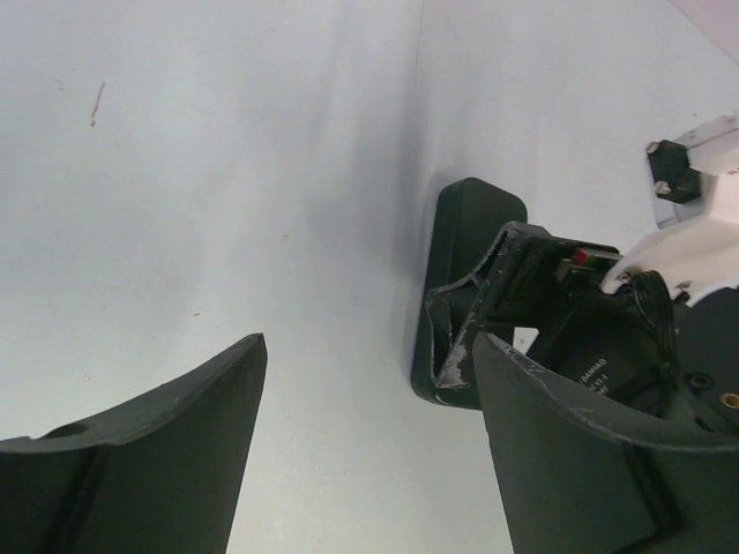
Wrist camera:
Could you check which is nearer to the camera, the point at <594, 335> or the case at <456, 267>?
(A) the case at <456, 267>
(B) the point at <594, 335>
B
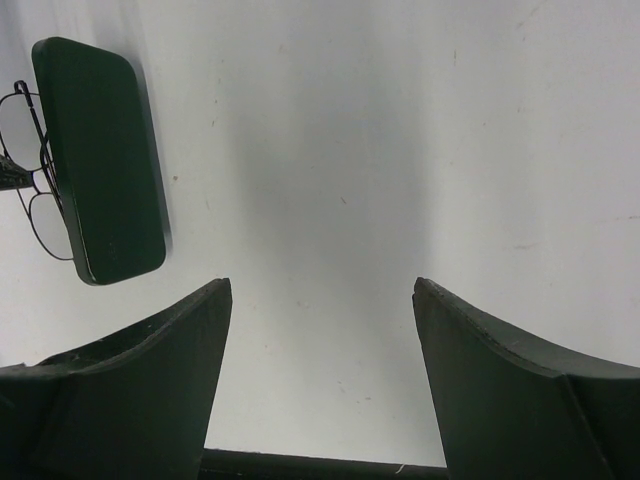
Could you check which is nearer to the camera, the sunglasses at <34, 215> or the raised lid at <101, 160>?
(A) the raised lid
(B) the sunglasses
A
